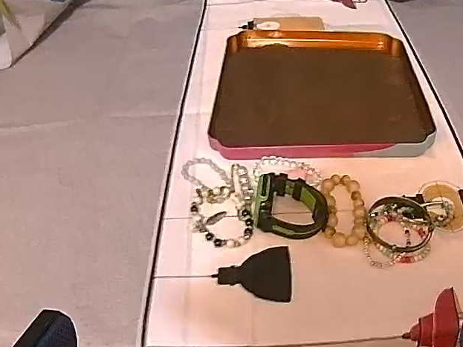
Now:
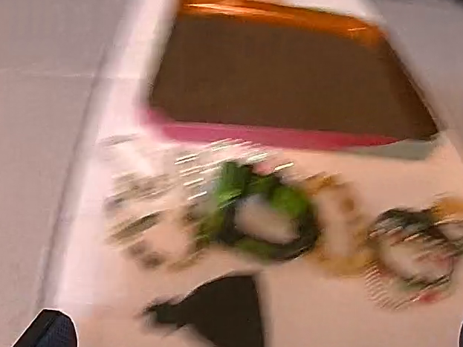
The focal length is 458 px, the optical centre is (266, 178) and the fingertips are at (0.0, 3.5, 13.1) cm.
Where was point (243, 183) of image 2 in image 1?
[276, 188]
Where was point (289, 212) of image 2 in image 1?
[308, 206]
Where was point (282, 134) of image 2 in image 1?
[310, 147]
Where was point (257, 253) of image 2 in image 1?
[285, 234]
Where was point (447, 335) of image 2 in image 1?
[420, 285]
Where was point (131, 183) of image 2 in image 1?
[205, 192]
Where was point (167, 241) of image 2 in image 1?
[230, 228]
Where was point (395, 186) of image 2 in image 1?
[395, 178]
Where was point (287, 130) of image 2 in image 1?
[314, 143]
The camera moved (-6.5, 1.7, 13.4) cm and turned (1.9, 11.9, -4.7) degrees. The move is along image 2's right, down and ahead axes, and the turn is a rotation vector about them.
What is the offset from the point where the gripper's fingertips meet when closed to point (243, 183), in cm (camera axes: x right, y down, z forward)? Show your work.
Match in image 1: (276, 188)
Lens distortion: small
Without the rotation = (276, 188) rotated by (-1.9, -11.9, 4.7) degrees = (178, 200)
Parallax in x = 178 - 243 = -65 px
Pixels from centre = 178 - 266 = -88 px
Depth = (focal length · move right - pixels from centre · move ahead) / parallax = (458 · (-6.5) - (-88) · 13.4) / (-65) = (-2977 - (-1179.2)) / (-65) = -1797.8 / (-65) = 27.7 cm
Right of the camera = (x - centre x) · depth / focal length = (243 - 266) · 27.7 / 458 = -1.4 cm
Down from the camera = (y - centre y) · depth / focal length = (183 - 178) · 27.7 / 458 = 0.3 cm
Offset = (right, down, depth) - fingertips = (-1.4, 0.3, 27.7) - (0.0, 3.5, 13.1) = (-1.4, -3.2, 14.6) cm
Between the fingers? no
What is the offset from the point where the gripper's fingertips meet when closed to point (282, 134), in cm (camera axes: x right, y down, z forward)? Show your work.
Match in image 1: (310, 147)
Lens distortion: small
Without the rotation = (310, 147) rotated by (-1.9, -11.9, 4.7) degrees = (216, 162)
Parallax in x = 216 - 282 = -66 px
Pixels from centre = 216 - 266 = -50 px
Depth = (focal length · move right - pixels from centre · move ahead) / parallax = (458 · (-6.5) - (-50) · 13.4) / (-66) = (-2977 - (-670)) / (-66) = -2307 / (-66) = 35.0 cm
Right of the camera = (x - centre x) · depth / focal length = (282 - 266) · 35.0 / 458 = 1.2 cm
Down from the camera = (y - centre y) · depth / focal length = (134 - 178) · 35.0 / 458 = -3.4 cm
Offset = (right, down, depth) - fingertips = (1.2, -3.4, 35.0) - (0.0, 3.5, 13.1) = (1.2, -6.9, 21.9) cm
Between the fingers? no
